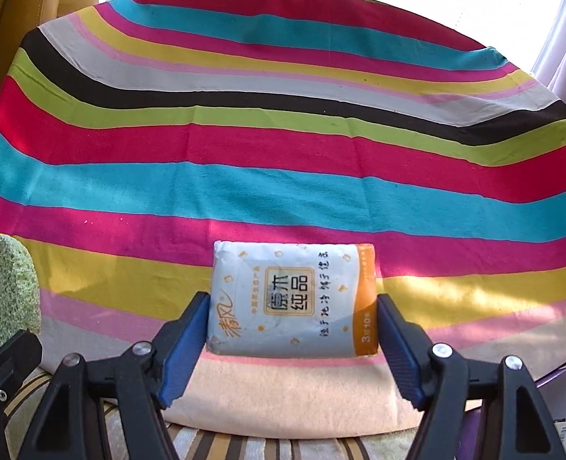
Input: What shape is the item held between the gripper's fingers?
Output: Rectangular with rounded corners
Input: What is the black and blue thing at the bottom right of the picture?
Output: It is one of the gripper's fingers.
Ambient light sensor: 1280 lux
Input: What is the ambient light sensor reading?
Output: The ambient light sensor reads 1280 lux.
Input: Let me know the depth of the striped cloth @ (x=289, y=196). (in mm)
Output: 235 mm
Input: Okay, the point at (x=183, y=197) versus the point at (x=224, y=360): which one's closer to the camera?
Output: The point at (x=224, y=360)
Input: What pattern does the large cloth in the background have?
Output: It has wavy, colourful stripes running across it.
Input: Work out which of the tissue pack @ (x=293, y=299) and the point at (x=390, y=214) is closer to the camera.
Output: The tissue pack @ (x=293, y=299)
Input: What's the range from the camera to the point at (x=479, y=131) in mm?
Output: 327 mm
